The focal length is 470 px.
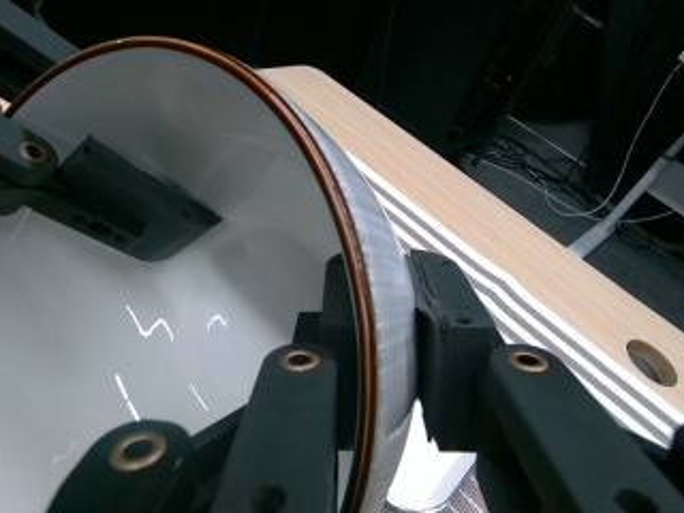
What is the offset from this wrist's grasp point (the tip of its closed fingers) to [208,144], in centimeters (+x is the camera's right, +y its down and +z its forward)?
(-4.7, -3.8, 1.7)

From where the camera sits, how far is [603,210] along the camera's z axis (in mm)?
1962

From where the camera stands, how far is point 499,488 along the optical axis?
65 millimetres

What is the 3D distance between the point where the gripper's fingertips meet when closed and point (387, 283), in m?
0.03

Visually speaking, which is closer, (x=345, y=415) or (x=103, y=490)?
(x=103, y=490)

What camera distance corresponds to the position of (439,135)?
1760 mm

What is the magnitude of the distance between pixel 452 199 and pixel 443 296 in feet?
1.48

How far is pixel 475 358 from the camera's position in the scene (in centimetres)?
7.4

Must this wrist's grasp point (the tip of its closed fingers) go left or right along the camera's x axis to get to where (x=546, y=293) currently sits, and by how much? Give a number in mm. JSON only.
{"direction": "right", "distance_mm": 187}

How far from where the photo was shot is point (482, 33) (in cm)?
150.2

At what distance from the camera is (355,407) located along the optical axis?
7.5 cm

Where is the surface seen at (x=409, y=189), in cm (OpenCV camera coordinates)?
(7.3, -7.3, 50.4)

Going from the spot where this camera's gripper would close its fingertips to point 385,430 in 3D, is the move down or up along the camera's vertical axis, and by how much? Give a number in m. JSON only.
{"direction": "down", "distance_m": 0.021}

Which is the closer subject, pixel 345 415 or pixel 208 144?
pixel 345 415

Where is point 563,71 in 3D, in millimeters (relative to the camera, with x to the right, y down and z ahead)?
(941, -787, 1953)

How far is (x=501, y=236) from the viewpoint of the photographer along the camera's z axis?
19.55 inches

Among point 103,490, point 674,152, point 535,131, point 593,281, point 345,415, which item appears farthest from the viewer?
point 535,131

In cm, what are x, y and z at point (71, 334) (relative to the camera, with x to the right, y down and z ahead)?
(-9.4, 2.7, 16.1)

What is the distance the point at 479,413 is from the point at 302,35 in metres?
1.70

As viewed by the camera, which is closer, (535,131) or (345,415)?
(345,415)

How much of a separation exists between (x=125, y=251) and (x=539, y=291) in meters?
0.39

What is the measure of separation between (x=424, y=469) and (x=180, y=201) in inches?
8.71

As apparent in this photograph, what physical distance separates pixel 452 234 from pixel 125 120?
385 mm

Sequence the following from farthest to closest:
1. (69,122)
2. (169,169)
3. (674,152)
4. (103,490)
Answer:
(674,152)
(169,169)
(69,122)
(103,490)

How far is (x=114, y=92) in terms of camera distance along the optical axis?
113 millimetres

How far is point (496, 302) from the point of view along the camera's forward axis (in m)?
0.41

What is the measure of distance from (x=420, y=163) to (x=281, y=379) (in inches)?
20.23
